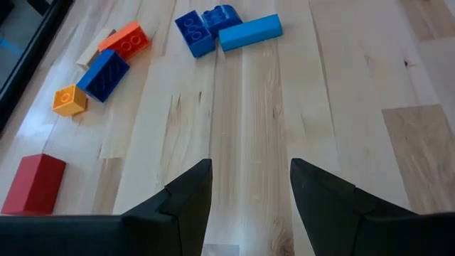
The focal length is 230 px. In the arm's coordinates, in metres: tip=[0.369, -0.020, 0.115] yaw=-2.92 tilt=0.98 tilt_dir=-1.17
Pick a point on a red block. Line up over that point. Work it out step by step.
Red block: at (35, 185)
Going straight down, the gripper lands at: (273, 220)
Error right in the image ≈ -0.238 m
Error up in the image ≈ 0.040 m
Image right, in the arm's axes = (cos(yaw), sin(yaw)) = (cos(-2.92), sin(-2.92)) = (-0.976, -0.220)
Image up, in the arm's axes = (-sin(yaw), cos(yaw)) = (0.220, -0.976)
Move = error right × image right + error up × image up = -0.238 × (-0.976, -0.220) + 0.040 × (0.220, -0.976) = (0.241, 0.013) m
Target = tip + move = (0.369, -0.020) + (0.241, 0.013) = (0.610, -0.007) m
Length of the move = √(0.241² + 0.013²) = 0.241 m
Lined up before the move (within 0.02 m)? 0.241 ≥ 0.02, so no
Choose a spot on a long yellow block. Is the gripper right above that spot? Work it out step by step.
Long yellow block: at (70, 98)
Going straight down, the gripper lands at: (273, 220)
Error right in the image ≈ -0.241 m
Error up in the image ≈ 0.156 m
Image right, in the arm's axes = (cos(yaw), sin(yaw)) = (cos(-2.92), sin(-2.92)) = (-0.976, -0.220)
Image up, in the arm's axes = (-sin(yaw), cos(yaw)) = (0.220, -0.976)
Move = error right × image right + error up × image up = -0.241 × (-0.976, -0.220) + 0.156 × (0.220, -0.976) = (0.270, -0.099) m
Target = tip + move = (0.369, -0.020) + (0.270, -0.099) = (0.639, -0.119) m
Length of the move = √(0.270² + (-0.099)²) = 0.288 m
Lined up (within 0.02 m)? 0.288 ≥ 0.02, so no
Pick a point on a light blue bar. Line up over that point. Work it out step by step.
Light blue bar: at (259, 29)
Going straight down, the gripper lands at: (273, 220)
Error right in the image ≈ 0.010 m (measured parallel to the ground, though from here the point appears left of the landing spot)
Error up in the image ≈ 0.210 m
Image right, in the arm's axes = (cos(yaw), sin(yaw)) = (cos(-2.92), sin(-2.92)) = (-0.976, -0.220)
Image up, in the arm's axes = (-sin(yaw), cos(yaw)) = (0.220, -0.976)
Move = error right × image right + error up × image up = 0.010 × (-0.976, -0.220) + 0.210 × (0.220, -0.976) = (0.036, -0.207) m
Target = tip + move = (0.369, -0.020) + (0.036, -0.207) = (0.405, -0.227) m
Length of the move = √(0.036² + (-0.207)²) = 0.210 m
Lined up before the move (within 0.02 m)? 0.210 ≥ 0.02, so no
